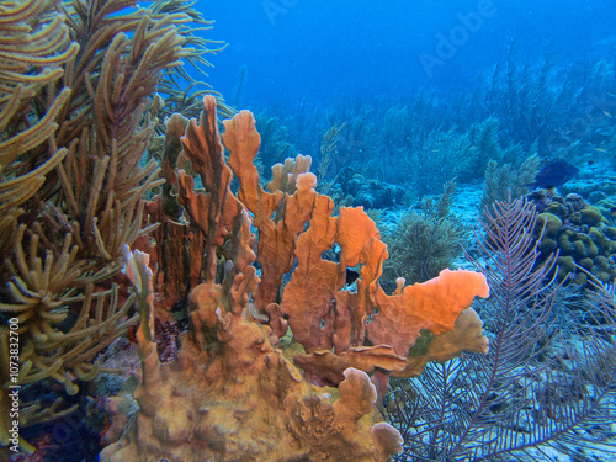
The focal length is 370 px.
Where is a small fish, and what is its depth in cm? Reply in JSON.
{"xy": [555, 174], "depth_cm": 140.3}
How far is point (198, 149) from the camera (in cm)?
44.2
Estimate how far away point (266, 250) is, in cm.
48.7
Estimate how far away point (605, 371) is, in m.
0.50
